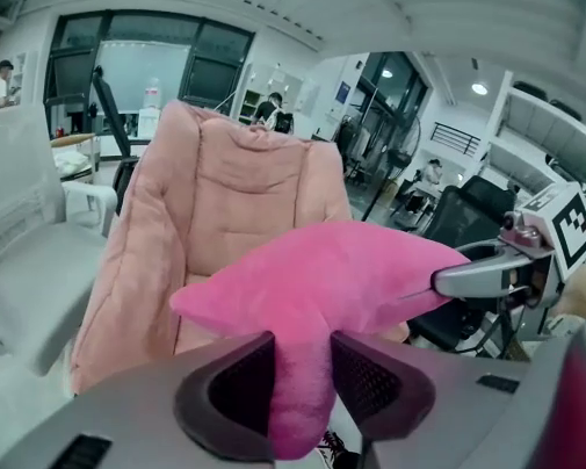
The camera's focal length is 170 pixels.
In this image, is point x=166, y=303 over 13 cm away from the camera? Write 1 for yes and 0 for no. 1
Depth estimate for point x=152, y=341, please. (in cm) 19.9
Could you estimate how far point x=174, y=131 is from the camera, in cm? 39.5
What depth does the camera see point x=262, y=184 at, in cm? 58.0
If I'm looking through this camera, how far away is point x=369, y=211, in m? 1.692
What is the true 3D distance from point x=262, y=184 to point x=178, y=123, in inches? 12.4
